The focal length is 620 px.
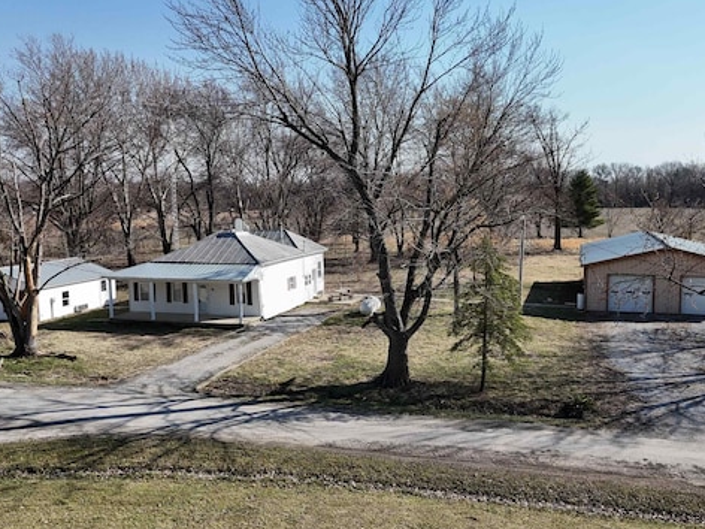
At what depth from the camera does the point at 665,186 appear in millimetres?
68671

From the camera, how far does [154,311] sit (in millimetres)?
27411

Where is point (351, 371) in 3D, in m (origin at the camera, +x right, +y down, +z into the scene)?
(-0.01, 3.12, 18.22)

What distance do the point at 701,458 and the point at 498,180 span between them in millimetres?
8492

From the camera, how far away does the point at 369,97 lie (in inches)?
631

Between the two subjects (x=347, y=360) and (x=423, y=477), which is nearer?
(x=423, y=477)

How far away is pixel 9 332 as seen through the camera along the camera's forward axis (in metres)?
24.3

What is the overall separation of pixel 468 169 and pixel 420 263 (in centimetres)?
275

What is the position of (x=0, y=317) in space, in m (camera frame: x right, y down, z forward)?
(-15.50, 2.34, 28.36)

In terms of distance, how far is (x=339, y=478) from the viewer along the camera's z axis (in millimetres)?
10565

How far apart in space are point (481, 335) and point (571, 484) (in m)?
5.88

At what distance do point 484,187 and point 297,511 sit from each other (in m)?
10.0

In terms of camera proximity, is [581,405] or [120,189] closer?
[581,405]

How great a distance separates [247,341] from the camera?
22.8 metres

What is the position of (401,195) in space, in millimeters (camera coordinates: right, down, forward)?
(1242, -1768, 15796)

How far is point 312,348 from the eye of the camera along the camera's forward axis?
2124 centimetres

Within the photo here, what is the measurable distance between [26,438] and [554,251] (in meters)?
45.2

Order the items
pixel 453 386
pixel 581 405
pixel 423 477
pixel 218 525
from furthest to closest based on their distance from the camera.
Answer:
pixel 453 386
pixel 581 405
pixel 423 477
pixel 218 525

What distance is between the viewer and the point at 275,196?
148 feet

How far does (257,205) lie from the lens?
154ft

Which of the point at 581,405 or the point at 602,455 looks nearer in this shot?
the point at 602,455

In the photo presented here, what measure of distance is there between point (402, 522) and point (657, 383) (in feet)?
34.9

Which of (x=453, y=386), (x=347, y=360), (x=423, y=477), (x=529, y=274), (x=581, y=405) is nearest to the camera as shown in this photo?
(x=423, y=477)
